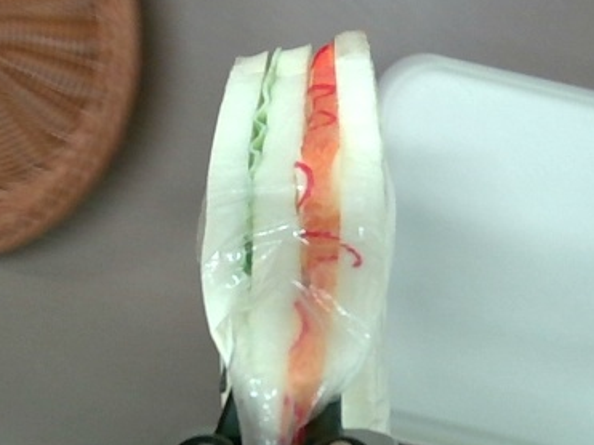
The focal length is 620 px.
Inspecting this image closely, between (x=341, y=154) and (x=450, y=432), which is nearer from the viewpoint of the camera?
(x=341, y=154)

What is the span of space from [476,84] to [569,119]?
0.065 m

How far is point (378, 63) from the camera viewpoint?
401mm

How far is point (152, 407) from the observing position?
1.569ft

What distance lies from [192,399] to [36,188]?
0.189m

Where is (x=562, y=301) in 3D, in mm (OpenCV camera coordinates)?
(182, 54, 415)

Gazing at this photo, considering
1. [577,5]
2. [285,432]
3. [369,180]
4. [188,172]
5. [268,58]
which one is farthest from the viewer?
[188,172]

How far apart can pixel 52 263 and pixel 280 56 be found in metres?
0.337

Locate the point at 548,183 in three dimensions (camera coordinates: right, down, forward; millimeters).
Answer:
(167, -26, 400)

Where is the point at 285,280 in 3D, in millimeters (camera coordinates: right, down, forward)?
(-2, 13, 142)

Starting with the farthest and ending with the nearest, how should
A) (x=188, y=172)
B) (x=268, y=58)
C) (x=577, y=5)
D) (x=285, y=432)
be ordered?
(x=188, y=172) → (x=577, y=5) → (x=268, y=58) → (x=285, y=432)

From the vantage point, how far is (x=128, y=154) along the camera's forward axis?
0.437 meters

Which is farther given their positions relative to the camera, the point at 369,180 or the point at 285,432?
the point at 369,180

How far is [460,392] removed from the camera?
0.440 meters

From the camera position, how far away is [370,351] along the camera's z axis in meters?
0.141

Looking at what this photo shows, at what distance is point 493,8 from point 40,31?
29.3 centimetres

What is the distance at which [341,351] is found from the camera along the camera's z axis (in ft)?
0.449

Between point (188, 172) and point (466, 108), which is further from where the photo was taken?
point (188, 172)

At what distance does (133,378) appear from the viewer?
0.475 meters

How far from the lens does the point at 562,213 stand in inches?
15.87

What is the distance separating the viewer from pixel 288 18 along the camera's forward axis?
0.402m

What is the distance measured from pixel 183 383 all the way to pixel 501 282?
0.797 ft

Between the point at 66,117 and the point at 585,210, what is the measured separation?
35.0 cm
